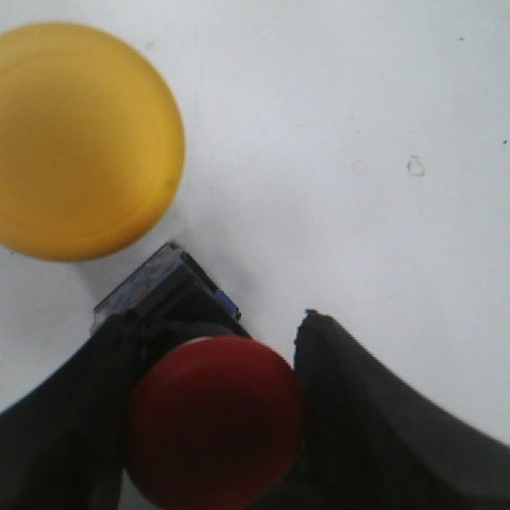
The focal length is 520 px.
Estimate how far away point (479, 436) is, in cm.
7.4
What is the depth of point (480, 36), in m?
0.193
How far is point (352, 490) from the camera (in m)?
0.090
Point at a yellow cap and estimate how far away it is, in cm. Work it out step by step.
Position in the image: (62, 130)
Edges: (61, 23), (61, 259)
Size in pixels = 259 - 23 = 236 px
Physical size ≈ 3.7 cm
Depth = focal length * physical size / size in pixels = 520 * 3.7 / 236 = 8.2 cm
